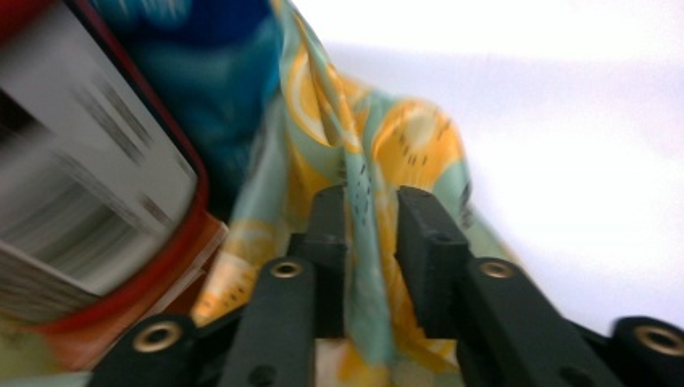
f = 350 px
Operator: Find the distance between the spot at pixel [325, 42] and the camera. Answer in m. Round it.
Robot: 0.25 m
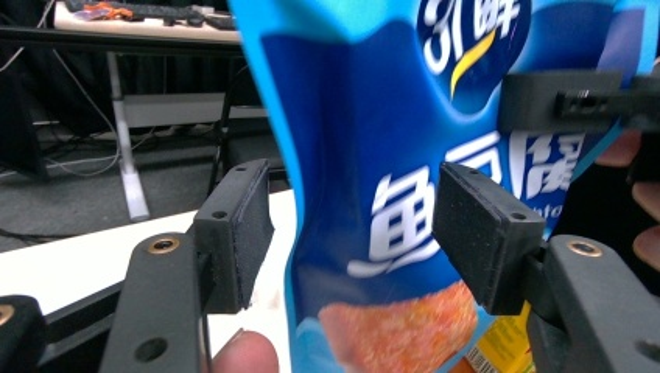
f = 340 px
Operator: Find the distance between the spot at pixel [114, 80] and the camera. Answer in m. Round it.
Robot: 1.36 m
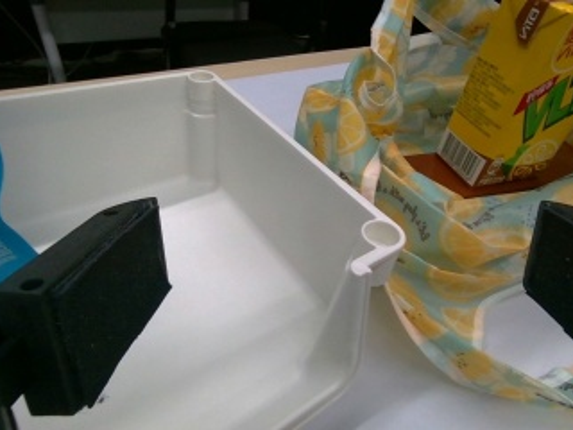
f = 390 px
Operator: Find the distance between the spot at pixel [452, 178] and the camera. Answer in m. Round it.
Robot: 0.25 m
